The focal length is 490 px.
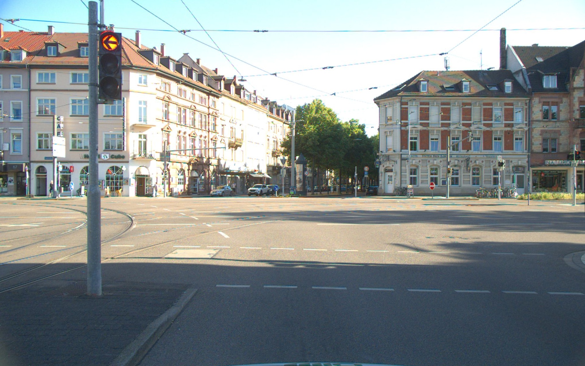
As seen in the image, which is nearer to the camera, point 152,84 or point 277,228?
point 277,228

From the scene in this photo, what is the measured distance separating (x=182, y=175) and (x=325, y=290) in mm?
62144

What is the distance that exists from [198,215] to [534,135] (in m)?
50.1

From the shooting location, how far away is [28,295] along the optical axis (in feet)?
19.8

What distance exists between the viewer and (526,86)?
58417mm

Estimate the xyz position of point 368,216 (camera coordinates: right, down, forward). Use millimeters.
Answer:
(2903, 1417, 20017)

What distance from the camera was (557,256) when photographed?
10.3 m

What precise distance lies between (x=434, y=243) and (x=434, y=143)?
4830cm

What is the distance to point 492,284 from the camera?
24.6ft

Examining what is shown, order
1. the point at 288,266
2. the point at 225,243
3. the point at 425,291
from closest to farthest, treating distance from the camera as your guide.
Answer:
the point at 425,291
the point at 288,266
the point at 225,243

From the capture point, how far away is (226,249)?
33.7ft

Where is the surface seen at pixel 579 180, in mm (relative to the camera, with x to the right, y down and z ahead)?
(36535, 1, 63596)

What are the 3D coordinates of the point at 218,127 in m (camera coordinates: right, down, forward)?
(-12.22, -7.75, 76.53)

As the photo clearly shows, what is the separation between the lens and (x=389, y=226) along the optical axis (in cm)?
1616

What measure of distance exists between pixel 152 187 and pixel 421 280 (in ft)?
177

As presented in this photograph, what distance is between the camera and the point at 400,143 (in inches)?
2280

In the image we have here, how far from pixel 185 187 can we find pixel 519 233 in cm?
5652

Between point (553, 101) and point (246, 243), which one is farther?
point (553, 101)

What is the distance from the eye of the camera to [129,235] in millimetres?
12962

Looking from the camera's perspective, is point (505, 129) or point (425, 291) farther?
point (505, 129)

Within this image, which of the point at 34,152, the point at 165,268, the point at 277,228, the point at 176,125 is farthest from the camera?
the point at 176,125

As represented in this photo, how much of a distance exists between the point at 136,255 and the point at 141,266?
1280 millimetres

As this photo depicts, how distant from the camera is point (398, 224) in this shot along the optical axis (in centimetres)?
1729
